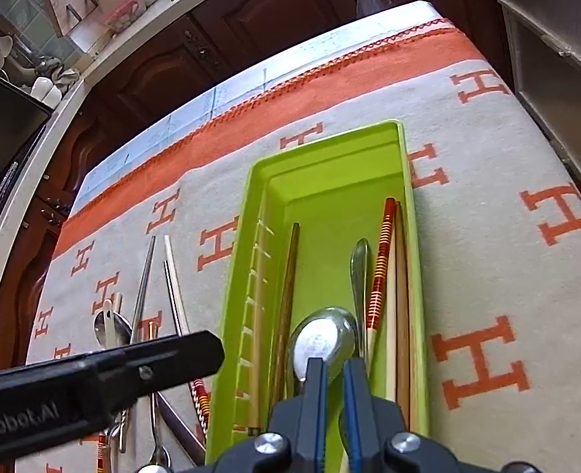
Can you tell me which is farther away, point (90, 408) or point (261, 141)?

point (261, 141)

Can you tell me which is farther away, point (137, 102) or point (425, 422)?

point (137, 102)

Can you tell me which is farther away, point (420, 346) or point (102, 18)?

point (102, 18)

